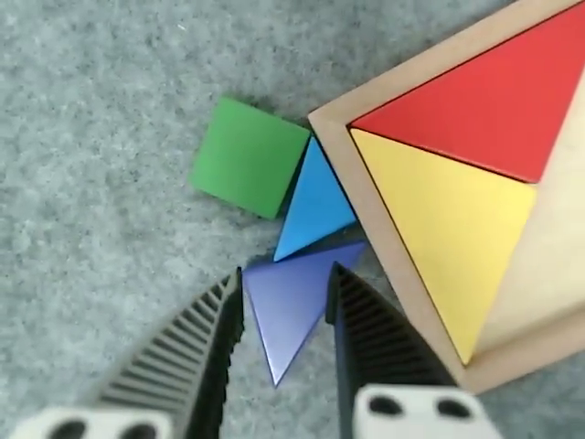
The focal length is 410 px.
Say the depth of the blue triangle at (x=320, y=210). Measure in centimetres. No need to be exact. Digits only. 15
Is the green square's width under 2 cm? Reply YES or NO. NO
